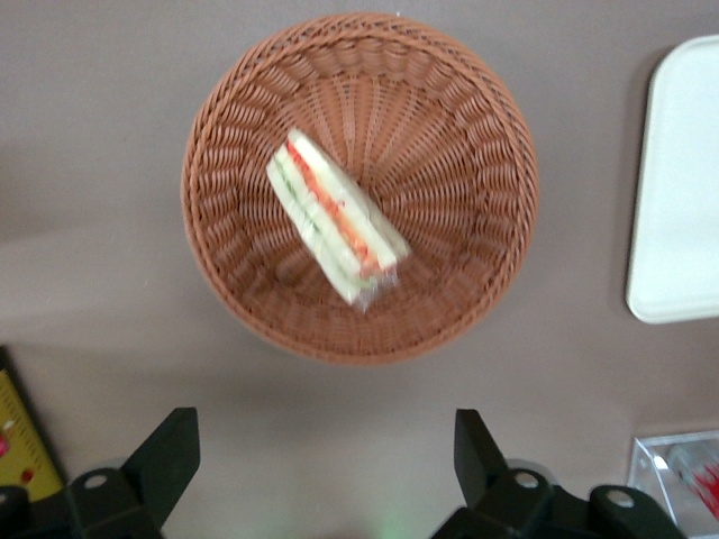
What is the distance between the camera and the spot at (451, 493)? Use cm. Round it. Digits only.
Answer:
55
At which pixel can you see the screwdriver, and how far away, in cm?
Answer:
Not visible.
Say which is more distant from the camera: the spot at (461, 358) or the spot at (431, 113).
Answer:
spot at (461, 358)
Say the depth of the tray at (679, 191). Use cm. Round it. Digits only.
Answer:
41
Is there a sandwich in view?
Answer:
Yep.
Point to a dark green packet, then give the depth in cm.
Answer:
No dark green packet in this image.
